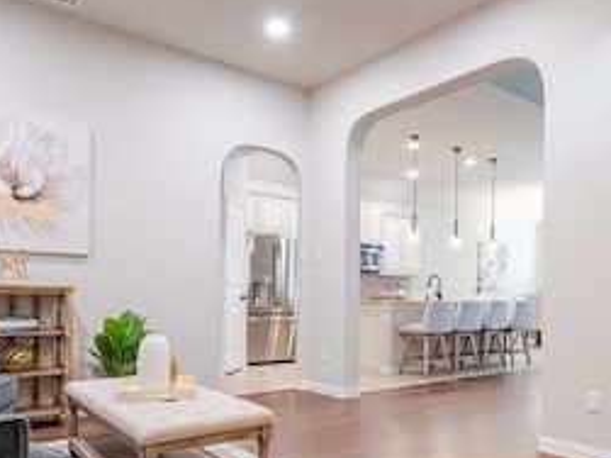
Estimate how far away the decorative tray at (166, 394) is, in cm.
272.5
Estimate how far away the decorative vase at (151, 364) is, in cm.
279.3
